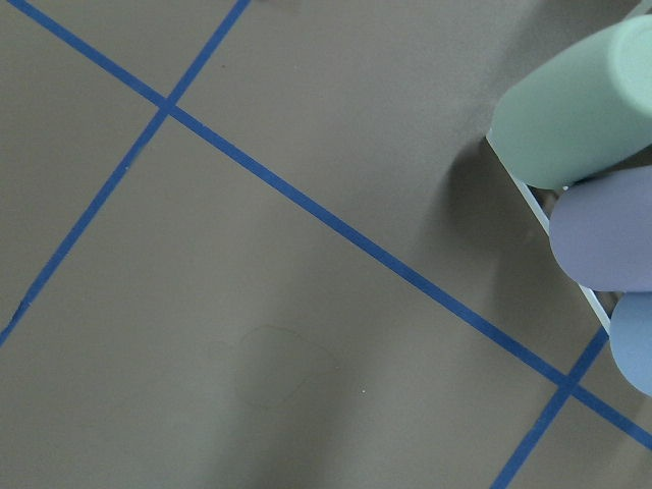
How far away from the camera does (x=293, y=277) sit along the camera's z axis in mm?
393

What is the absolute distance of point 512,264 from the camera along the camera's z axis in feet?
1.237

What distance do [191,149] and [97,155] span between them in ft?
0.283

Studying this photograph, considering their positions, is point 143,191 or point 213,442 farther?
point 143,191

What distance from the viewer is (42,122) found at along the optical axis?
42.7 cm

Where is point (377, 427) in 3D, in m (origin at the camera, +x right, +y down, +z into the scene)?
(0.041, 0.147, 0.375)

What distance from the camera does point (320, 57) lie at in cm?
40.9

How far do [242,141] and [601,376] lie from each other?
34.7 cm

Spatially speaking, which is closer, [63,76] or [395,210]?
[395,210]

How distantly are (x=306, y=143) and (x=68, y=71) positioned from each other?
23.2 centimetres

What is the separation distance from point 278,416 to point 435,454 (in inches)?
5.04

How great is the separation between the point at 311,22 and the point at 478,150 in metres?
0.183

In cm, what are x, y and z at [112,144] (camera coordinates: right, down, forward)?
(-19.1, -8.8, 41.9)

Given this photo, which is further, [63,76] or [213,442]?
[63,76]

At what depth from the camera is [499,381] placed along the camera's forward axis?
370mm

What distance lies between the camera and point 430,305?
380mm

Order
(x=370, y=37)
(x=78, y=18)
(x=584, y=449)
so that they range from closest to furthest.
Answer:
1. (x=584, y=449)
2. (x=370, y=37)
3. (x=78, y=18)

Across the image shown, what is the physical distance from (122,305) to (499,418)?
0.323 meters

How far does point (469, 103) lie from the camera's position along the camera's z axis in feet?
1.289

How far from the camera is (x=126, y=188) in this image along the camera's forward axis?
1.357 ft

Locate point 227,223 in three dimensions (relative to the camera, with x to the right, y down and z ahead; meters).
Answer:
(-0.084, -0.016, 0.402)

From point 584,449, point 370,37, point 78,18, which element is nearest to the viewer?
point 584,449

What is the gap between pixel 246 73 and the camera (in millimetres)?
414
